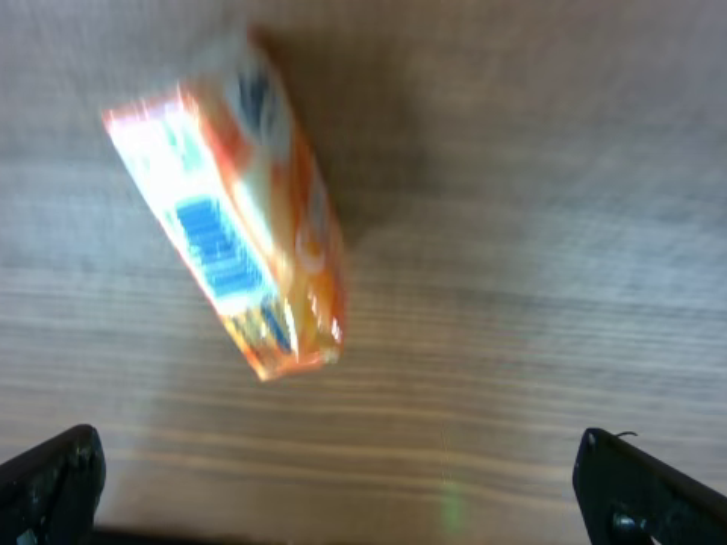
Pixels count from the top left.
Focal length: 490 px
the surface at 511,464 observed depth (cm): 23.7
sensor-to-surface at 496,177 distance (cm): 14.7
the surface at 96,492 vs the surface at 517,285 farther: surface at 517,285
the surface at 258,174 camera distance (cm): 10.3
